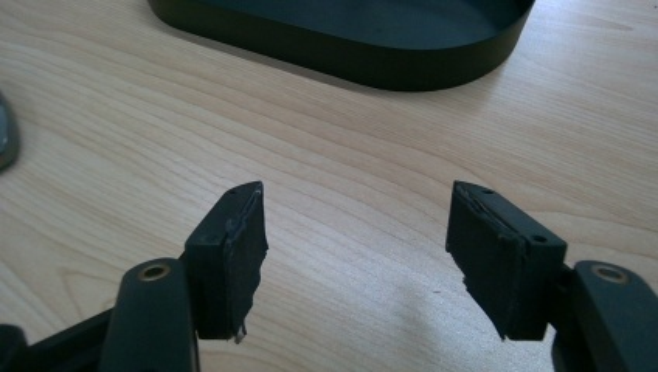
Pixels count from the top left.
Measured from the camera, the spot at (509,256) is 6.9 centimetres away.
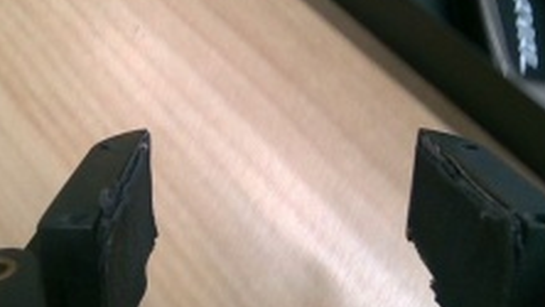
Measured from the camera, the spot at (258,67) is 18.5 centimetres away.
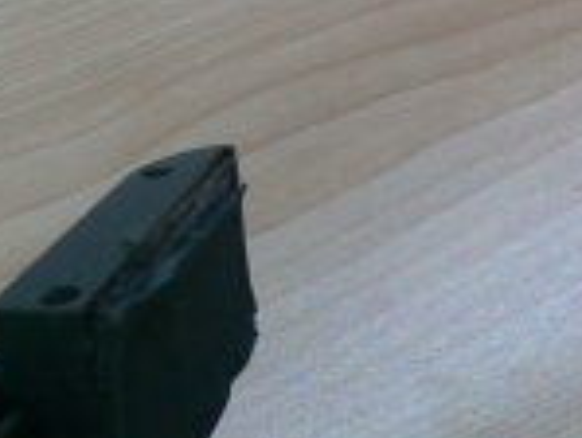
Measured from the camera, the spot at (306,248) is 18.2 centimetres away.
